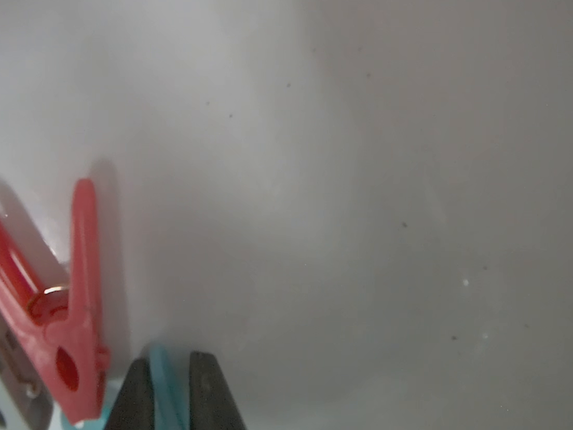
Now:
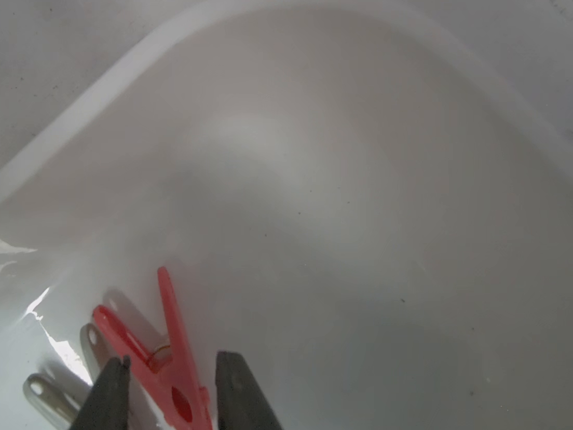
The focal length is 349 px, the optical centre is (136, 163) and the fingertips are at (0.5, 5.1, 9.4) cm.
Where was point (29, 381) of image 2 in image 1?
out of view
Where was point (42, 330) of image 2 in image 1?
out of view
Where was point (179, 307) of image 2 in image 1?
[98, 239]
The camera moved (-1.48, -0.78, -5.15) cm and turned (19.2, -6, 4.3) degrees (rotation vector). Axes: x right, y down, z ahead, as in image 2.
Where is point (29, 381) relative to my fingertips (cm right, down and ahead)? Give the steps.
Same point in image 1: out of view, so can't triangulate
Depth by eye ≈ 13.5 cm
Right of the camera ≈ -4.2 cm
Down from the camera ≈ 7.9 cm
From the fingertips = (right, down, depth) − fingertips = (-4.2, 7.9, 13.5) − (0.5, 5.1, 9.4) = (-4.7, 2.8, 4.1) cm
Would closing now pinch that exact spot? no
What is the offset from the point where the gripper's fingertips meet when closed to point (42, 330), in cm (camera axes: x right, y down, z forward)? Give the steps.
Same point in image 1: out of view, so can't triangulate
Depth by eye ≈ 13.7 cm
Right of the camera ≈ -3.7 cm
Down from the camera ≈ 6.1 cm
From the fingertips = (right, down, depth) − fingertips = (-3.7, 6.1, 13.7) − (0.5, 5.1, 9.4) = (-4.2, 1.0, 4.3) cm
Would closing now pinch that exact spot? no
